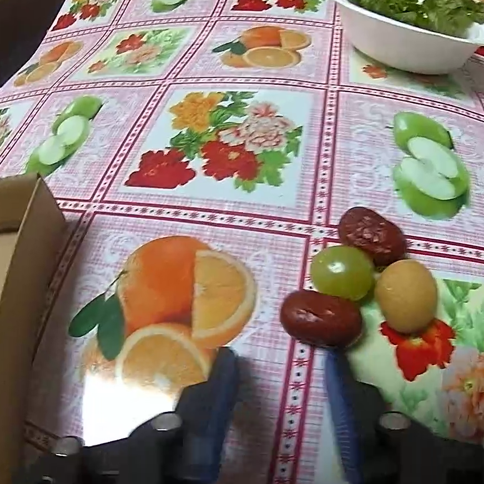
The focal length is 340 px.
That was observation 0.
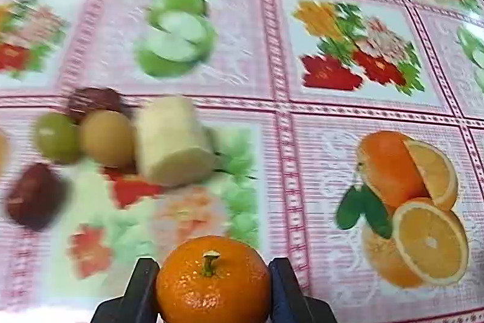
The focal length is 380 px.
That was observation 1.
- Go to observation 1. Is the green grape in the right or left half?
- Left
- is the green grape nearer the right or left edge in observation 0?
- Right
